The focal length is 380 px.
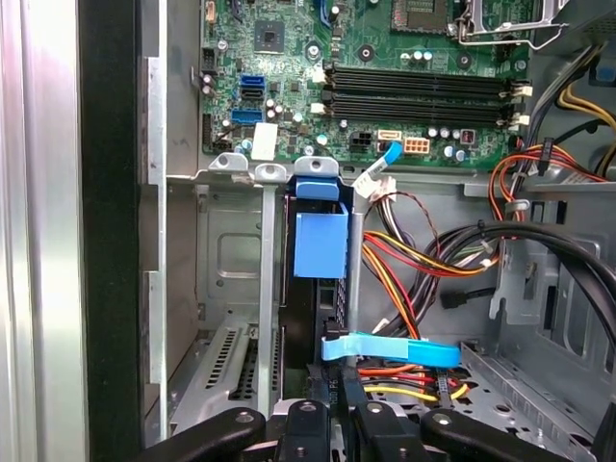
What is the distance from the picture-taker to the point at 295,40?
0.910ft

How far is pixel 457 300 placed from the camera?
1.041 feet

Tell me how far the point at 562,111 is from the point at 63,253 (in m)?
0.42

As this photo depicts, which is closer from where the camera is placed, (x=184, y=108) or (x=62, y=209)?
(x=184, y=108)

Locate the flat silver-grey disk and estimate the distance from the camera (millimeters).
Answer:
[318, 317], 160 millimeters

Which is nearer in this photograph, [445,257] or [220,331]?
[445,257]

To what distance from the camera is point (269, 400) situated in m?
0.16

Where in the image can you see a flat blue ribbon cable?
(389, 348)

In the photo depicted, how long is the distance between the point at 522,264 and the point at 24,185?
0.38 meters

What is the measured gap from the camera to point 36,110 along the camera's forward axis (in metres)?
0.29

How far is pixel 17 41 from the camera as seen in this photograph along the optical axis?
28.4cm

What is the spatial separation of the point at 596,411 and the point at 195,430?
9.01 inches

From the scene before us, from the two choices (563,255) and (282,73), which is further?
(282,73)

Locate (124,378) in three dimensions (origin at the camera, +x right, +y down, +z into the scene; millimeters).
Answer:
(-67, 52, 139)

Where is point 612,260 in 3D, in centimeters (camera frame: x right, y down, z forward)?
(16.7, 1.3, 20.6)

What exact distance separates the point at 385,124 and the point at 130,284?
218 mm

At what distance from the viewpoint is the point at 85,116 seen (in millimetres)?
127

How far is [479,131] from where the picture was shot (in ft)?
0.95

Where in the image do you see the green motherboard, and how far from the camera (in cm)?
[366,76], 27.7 cm

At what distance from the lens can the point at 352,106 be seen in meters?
0.28
